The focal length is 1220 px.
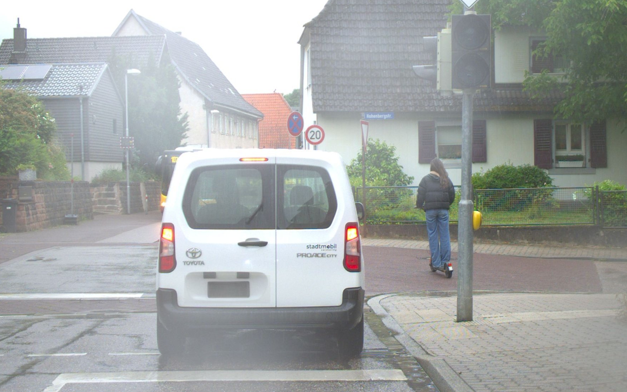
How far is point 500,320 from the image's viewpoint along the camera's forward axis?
12.9m

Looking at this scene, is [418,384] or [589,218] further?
[589,218]

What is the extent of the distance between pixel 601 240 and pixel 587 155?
37.0 feet

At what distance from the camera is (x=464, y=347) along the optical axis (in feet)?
36.1

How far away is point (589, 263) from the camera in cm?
2252

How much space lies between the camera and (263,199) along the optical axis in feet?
32.9

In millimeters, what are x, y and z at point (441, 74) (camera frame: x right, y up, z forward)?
(1336, 1269, 12744)

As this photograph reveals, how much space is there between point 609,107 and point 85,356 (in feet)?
85.3

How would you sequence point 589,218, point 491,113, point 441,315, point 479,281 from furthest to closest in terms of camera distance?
point 491,113
point 589,218
point 479,281
point 441,315

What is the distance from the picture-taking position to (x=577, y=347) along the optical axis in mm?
10263

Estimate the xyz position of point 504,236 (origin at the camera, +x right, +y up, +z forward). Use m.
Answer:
(4.16, -0.86, 26.42)

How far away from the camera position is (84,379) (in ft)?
30.8

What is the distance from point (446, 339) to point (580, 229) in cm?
1502

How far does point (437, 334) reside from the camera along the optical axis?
12.1m

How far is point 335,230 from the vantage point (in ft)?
33.0

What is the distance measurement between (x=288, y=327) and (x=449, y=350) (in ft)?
5.31

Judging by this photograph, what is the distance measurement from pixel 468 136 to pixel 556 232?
11.1 m

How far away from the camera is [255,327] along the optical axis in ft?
32.5

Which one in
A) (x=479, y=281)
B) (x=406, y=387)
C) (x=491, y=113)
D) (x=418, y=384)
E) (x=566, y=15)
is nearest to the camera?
(x=406, y=387)

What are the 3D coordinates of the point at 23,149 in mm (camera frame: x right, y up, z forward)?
(-9152, 1460, 38467)

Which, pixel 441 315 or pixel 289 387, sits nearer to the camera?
pixel 289 387

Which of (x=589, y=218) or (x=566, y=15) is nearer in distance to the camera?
(x=566, y=15)

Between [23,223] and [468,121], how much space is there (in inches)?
526
